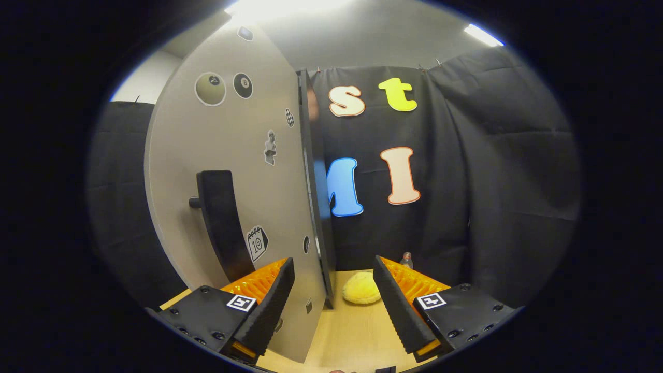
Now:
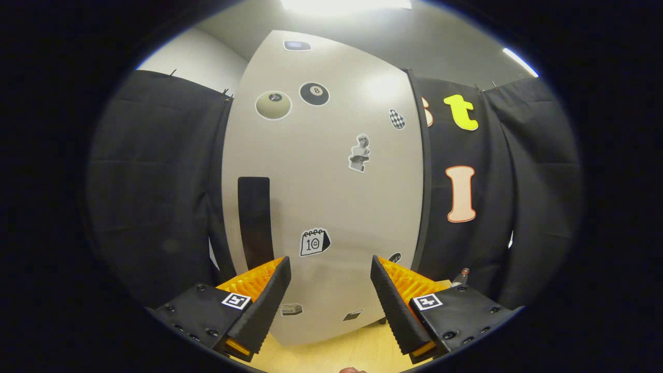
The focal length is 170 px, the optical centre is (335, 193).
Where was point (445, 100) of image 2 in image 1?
[380, 85]
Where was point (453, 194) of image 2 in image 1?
[391, 176]
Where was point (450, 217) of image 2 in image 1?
[391, 200]
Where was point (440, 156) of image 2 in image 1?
[373, 141]
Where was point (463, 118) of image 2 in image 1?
[400, 100]
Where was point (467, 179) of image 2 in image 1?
[405, 160]
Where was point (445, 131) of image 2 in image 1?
[379, 116]
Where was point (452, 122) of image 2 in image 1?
[387, 106]
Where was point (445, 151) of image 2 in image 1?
[379, 134]
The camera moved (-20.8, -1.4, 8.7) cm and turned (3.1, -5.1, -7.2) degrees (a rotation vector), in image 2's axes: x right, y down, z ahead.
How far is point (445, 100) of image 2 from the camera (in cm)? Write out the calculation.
Match in image 1: (380, 85)
Lens distortion: too large to triangulate
Estimated depth ~ 63.5 cm
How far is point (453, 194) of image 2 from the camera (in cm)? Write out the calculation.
Match in image 1: (391, 176)
Lens distortion: too large to triangulate
Estimated depth ~ 64.1 cm
